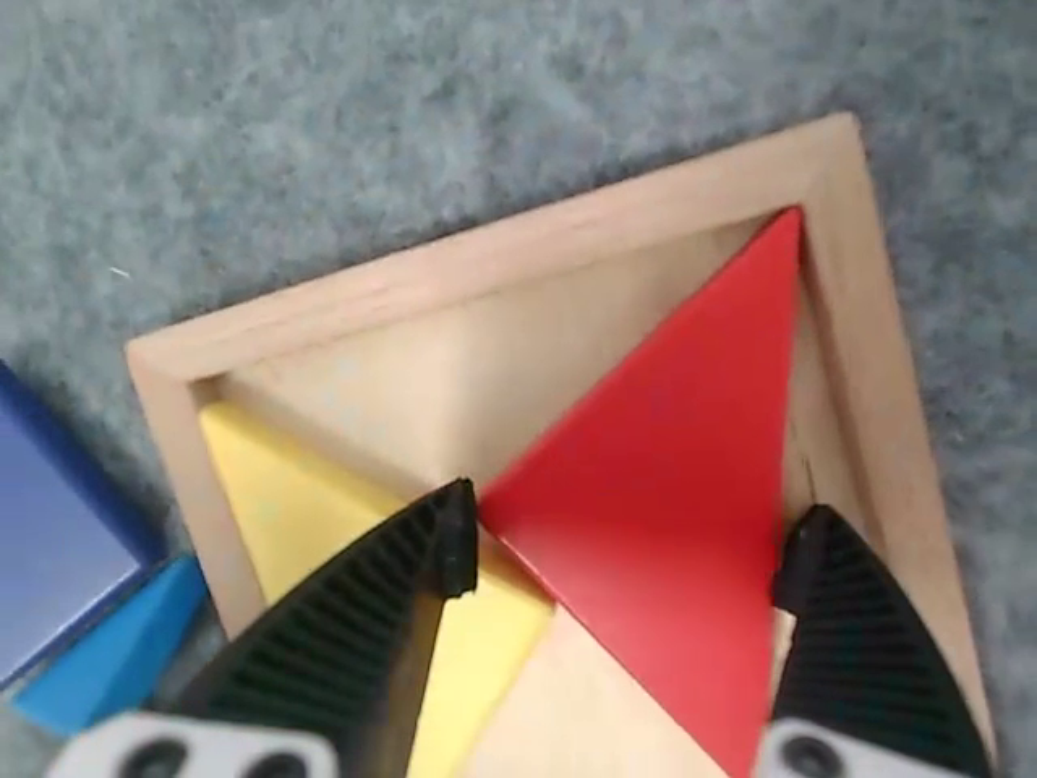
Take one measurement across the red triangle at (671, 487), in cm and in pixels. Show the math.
Physical size ≈ 4.3 cm
Edge pixels: (503, 476), (779, 495)
Apparent size = sqrt((779 - 503)^2 + (495 - 476)^2) = 277 px
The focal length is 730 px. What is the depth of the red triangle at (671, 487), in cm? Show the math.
Distance from the camera = focal length * physical size / apparent size = 730 * 4.3 / 277 = 11.3 cm
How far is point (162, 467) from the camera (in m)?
0.137
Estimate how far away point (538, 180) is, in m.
0.117
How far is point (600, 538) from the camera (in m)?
0.115
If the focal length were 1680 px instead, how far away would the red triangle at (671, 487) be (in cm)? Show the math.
Distance from the camera = focal length * physical size / apparent size = 1680 * 4.3 / 277 = 26.1 cm
